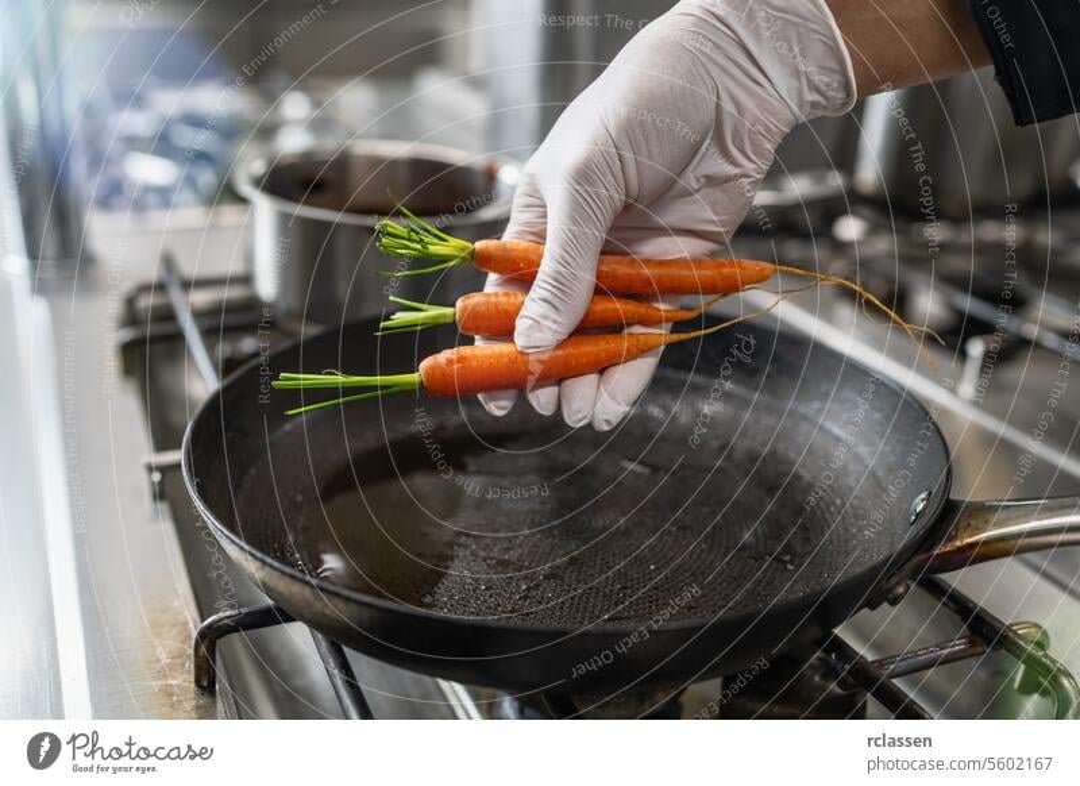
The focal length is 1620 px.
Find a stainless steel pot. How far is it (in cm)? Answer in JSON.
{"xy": [347, 215], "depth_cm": 102.7}
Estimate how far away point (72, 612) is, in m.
0.88
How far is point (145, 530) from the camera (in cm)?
94.1
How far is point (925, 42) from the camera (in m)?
0.92
